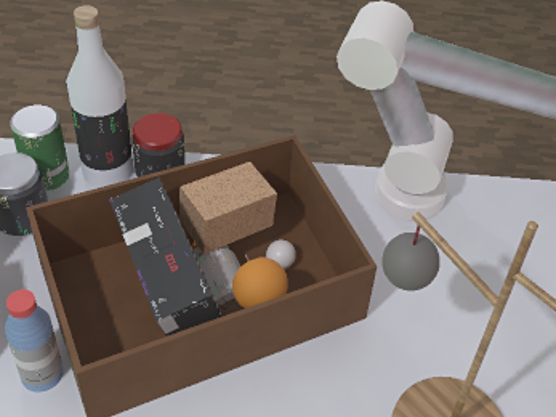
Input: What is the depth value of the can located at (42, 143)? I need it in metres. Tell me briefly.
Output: Somewhere near 1.212 m.
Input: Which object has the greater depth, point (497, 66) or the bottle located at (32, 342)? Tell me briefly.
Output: Point (497, 66) is further away.
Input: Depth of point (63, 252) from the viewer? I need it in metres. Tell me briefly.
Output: It's about 1.195 m away.
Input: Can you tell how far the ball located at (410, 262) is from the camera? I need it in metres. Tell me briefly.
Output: Depth: 0.893 m.
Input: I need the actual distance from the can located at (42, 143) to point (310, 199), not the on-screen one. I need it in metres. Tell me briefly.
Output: It comes to 0.388 m.
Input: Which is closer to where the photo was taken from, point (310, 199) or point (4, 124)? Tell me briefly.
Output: That's point (310, 199).
